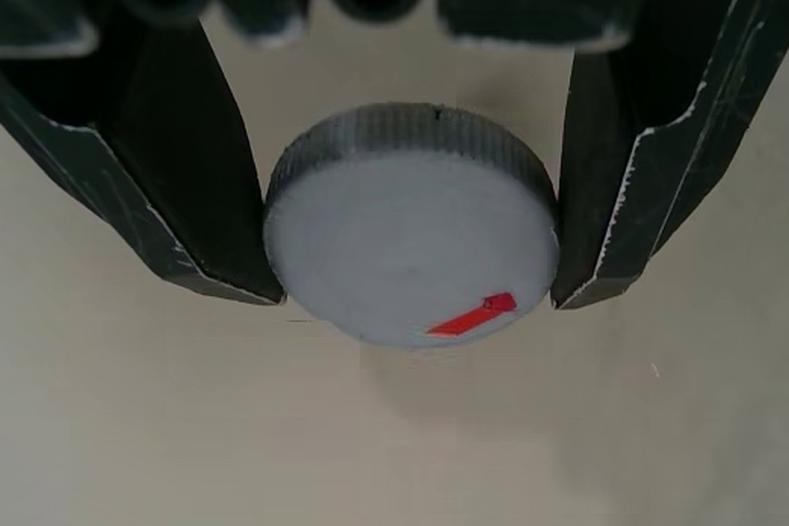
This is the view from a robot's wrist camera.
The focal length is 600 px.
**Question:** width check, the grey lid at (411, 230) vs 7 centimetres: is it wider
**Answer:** no

